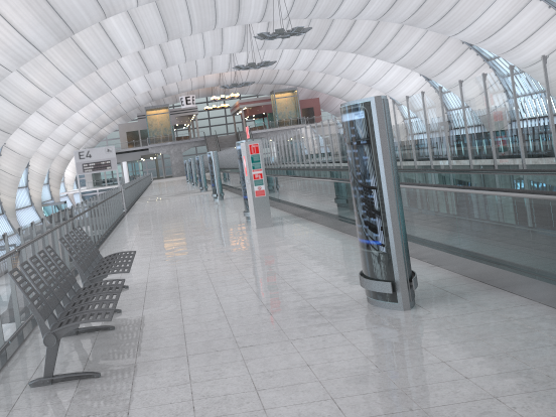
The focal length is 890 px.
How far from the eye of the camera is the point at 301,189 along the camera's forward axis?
66.2 feet

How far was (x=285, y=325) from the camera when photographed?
7899mm

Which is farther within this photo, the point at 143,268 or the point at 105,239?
the point at 105,239

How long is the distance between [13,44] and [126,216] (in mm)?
19188

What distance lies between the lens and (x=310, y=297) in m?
9.21

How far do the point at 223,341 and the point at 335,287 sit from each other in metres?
2.38

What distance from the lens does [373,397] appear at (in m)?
5.41

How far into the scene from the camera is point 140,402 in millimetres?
5926

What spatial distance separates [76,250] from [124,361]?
121 inches

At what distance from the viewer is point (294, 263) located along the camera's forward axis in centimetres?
1212

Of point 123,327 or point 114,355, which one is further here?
point 123,327

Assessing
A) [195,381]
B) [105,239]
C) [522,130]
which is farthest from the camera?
[105,239]

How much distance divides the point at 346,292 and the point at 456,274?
1.20 meters

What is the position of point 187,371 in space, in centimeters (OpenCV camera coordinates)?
(-67, 120, 665)

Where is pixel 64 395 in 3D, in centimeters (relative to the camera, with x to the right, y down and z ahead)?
(-152, 133, 636)

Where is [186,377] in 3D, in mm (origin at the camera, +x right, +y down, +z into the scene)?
(-657, 1208, 6464)

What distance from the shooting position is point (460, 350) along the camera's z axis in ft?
20.6

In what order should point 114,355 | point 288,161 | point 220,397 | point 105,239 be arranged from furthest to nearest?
1. point 288,161
2. point 105,239
3. point 114,355
4. point 220,397

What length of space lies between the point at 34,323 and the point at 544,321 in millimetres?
5425

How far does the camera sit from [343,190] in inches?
608

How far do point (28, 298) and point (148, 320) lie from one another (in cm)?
260

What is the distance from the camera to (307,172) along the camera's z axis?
26.9 metres

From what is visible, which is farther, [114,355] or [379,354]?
[114,355]
